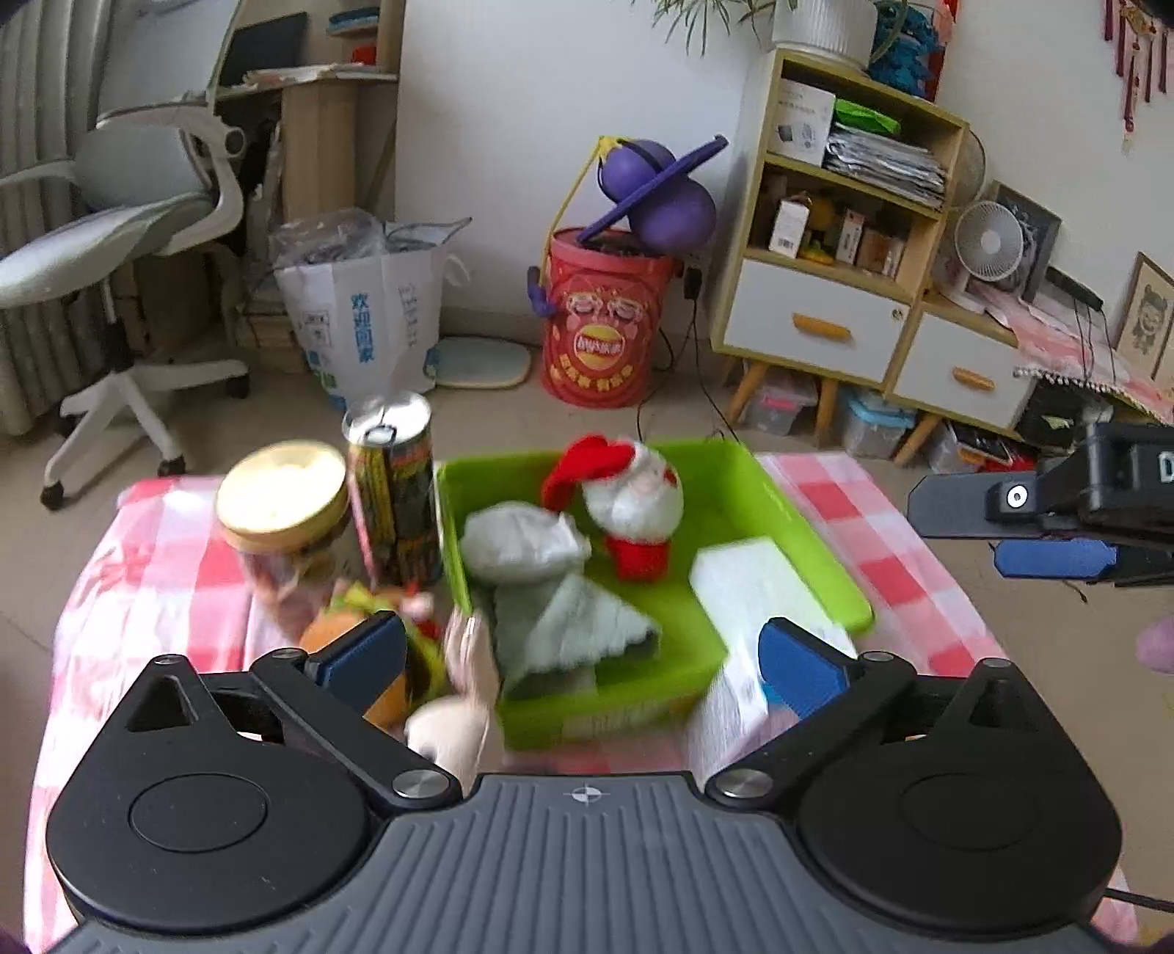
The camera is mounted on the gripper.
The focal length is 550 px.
- Would a depth camera at this viewpoint give the red hat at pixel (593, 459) a greater depth reading than the red barrel?
= no
- Suppose a leash fixed at the camera lets a toy go as far as the red barrel at most. Could the toy get to the red hat?
= yes
